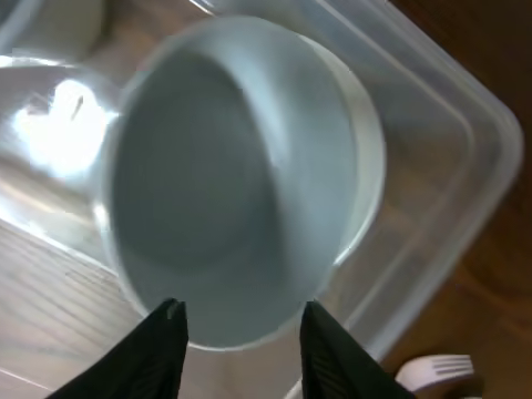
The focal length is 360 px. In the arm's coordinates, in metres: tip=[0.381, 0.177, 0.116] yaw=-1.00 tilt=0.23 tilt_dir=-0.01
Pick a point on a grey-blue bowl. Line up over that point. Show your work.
Grey-blue bowl: pixel (233, 188)
Going straight down, the gripper lands at: (215, 216)
Offset right in the image ≈ 0.010 m
Offset up in the image ≈ 0.015 m
Image right, in the arm's axes = (cos(yaw), sin(yaw)) = (cos(-1.00), sin(-1.00)) = (0.540, -0.841)
Image up, in the arm's axes = (-sin(yaw), cos(yaw)) = (0.841, 0.540)
Move = offset right · image right + offset up · image up = 0.010 · (0.540, -0.841) + 0.015 · (0.841, 0.540) = (0.018, 0.000) m
Target = tip + move = (0.381, 0.177) + (0.018, 0.000) = (0.399, 0.177) m
Length of the move = √(0.018² + 0.000²) = 0.018 m
Lined up already (within 0.02 m)? 0.018 < 0.02, so yes
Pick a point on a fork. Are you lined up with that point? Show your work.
Fork: pixel (437, 366)
Going straight down, the gripper lands at: (215, 216)
Offset right in the image ≈ 0.167 m
Offset up in the image ≈ -0.129 m
Image right, in the arm's axes = (cos(yaw), sin(yaw)) = (cos(-1.00), sin(-1.00)) = (0.540, -0.841)
Image up, in the arm's axes = (-sin(yaw), cos(yaw)) = (0.841, 0.540)
Move = offset right · image right + offset up · image up = 0.167 · (0.540, -0.841) + (-0.129) · (0.841, 0.540) = (-0.018, -0.210) m
Target = tip + move = (0.381, 0.177) + (-0.018, -0.210) = (0.363, -0.033) m
Length of the move = √((-0.018)² + (-0.210)²) = 0.211 m
Lined up (within 0.02 m)? 0.211 ≥ 0.02, so no
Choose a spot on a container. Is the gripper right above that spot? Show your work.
Container: pixel (487, 123)
Going straight down, the gripper lands at: (215, 216)
Offset right in the image ≈ 0.170 m
Offset up in the image ≈ 0.051 m
Image right, in the arm's axes = (cos(yaw), sin(yaw)) = (cos(-1.00), sin(-1.00)) = (0.540, -0.841)
Image up, in the arm's axes = (-sin(yaw), cos(yaw)) = (0.841, 0.540)
Move = offset right · image right + offset up · image up = 0.170 · (0.540, -0.841) + 0.051 · (0.841, 0.540) = (0.135, -0.115) m
Target = tip + move = (0.381, 0.177) + (0.135, -0.115) = (0.516, 0.062) m
Length of the move = √(0.135² + (-0.115)²) = 0.177 m
Lined up (within 0.02 m)? 0.177 ≥ 0.02, so no
